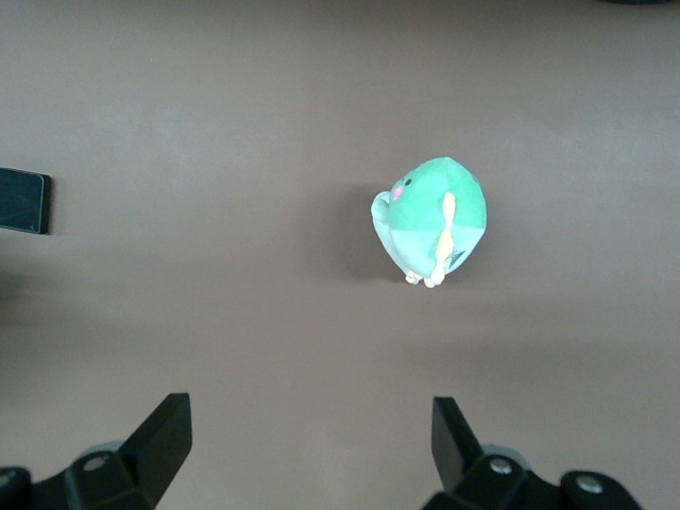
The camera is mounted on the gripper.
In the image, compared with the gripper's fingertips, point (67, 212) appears higher.
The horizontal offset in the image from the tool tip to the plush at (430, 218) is 10.0 cm to the right.
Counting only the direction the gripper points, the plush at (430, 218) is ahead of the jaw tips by 25.0 cm.
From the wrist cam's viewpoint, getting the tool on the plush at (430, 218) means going up.
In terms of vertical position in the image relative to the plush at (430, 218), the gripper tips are further down.
